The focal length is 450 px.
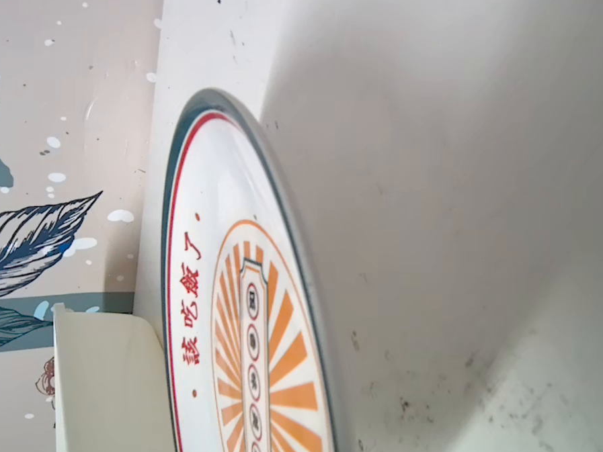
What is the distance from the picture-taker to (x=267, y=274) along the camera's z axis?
0.141 m

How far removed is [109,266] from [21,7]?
0.287 m

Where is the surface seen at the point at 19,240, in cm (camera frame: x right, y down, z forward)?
(-30.8, 1.6, 54.4)

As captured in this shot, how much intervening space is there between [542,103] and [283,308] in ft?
0.282

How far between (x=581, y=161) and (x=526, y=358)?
0.050m

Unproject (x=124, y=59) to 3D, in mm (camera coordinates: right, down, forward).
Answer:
(-170, -153, 474)

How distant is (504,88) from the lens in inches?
4.70

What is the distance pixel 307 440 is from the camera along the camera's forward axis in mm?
121

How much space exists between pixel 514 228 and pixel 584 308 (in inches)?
1.03

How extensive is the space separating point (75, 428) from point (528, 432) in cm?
31.9

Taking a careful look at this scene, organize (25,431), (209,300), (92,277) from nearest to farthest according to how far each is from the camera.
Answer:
(209,300), (92,277), (25,431)

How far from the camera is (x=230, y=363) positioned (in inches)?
6.97

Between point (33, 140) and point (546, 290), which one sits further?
point (33, 140)

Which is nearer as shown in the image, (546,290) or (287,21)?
(546,290)

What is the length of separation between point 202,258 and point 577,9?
0.498 ft

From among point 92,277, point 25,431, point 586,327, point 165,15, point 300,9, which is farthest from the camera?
point 25,431

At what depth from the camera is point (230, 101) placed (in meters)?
0.133

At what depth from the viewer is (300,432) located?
0.124m

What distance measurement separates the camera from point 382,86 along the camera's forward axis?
0.167m

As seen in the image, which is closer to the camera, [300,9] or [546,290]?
[546,290]

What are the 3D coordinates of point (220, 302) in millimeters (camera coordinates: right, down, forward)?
(-30, 28, 181)

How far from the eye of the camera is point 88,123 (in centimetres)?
49.8

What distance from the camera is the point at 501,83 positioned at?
4.75 inches
